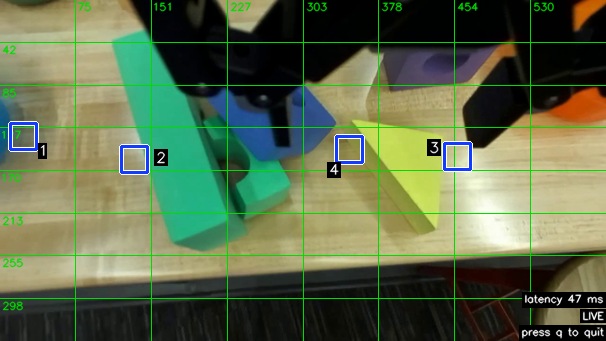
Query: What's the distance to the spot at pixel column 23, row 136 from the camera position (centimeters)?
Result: around 34.3 cm
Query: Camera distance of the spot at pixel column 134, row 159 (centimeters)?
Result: around 34.3 cm
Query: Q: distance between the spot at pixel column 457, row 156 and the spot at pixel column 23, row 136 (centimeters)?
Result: around 42.8 cm
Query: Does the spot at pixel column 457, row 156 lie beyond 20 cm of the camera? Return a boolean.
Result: true
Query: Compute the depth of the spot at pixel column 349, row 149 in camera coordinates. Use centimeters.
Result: around 34.1 cm
